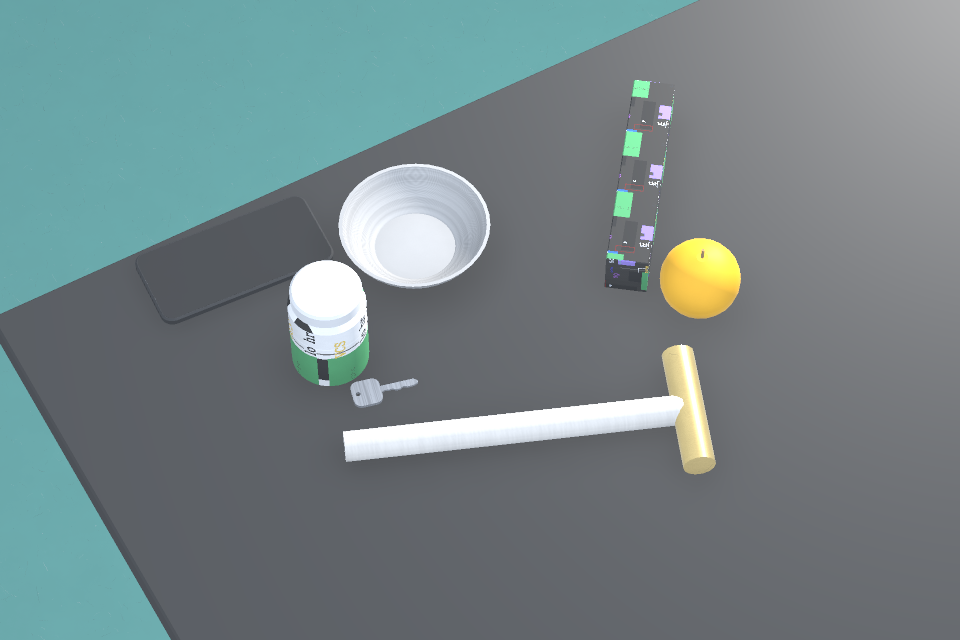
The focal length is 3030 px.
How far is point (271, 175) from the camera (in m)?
3.75
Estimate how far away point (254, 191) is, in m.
3.73
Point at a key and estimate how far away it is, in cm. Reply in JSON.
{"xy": [375, 391], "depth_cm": 251.6}
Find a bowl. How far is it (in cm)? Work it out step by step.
Location: (414, 225)
Opposite edges: (339, 226), (489, 226)
Apparent size = 489 − 339 = 150 px
Actual size ≈ 12.8 cm
Distance = focal length × actual size / apparent size = 3030 × 12.8 / 150 = 258.6 cm
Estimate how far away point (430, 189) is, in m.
2.61
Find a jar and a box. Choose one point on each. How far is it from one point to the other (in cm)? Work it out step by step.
Jar: at (328, 323), depth ≈ 244.4 cm
Box: at (639, 186), depth ≈ 258.5 cm
Gap across the image ≈ 28.4 cm
Depth gap = 258.5 − 244.4 = 14.1 cm
Distance = √(gap across the image² + depth gap²) = √(28.4² + 14.1²) = 31.7 cm
